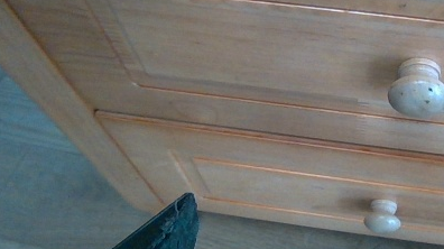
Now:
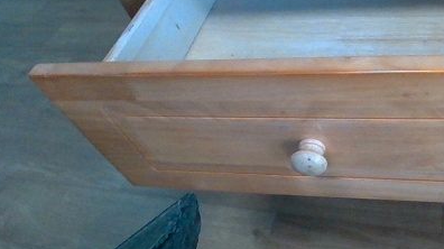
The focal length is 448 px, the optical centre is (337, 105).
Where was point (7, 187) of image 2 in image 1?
out of view
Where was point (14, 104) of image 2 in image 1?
out of view
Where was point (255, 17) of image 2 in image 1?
hidden
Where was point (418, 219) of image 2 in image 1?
out of view
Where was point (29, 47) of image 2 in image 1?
out of view
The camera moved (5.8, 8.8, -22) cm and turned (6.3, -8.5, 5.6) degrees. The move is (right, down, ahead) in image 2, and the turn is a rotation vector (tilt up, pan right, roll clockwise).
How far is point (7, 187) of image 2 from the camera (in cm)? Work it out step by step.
In image 1: out of view, so can't triangulate
Estimated depth ~ 80.6 cm
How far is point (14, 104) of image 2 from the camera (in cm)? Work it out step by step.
In image 1: out of view, so can't triangulate
Estimated depth ~ 96.7 cm
